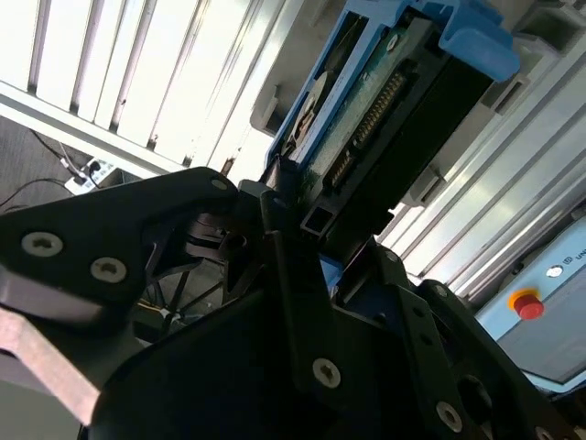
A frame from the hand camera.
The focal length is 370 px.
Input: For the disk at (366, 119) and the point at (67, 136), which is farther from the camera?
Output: The farther one is the point at (67, 136).
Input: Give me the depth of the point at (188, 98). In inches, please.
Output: Somewhere near 13.9 in.
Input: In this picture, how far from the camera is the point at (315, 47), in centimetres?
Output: About 31.6 cm.
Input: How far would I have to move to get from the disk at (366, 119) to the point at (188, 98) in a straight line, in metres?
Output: Somewhere around 0.292 m.
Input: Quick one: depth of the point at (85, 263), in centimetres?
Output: It's 6.7 cm away.
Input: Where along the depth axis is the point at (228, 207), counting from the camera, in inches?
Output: It's roughly 4.3 in from the lens.
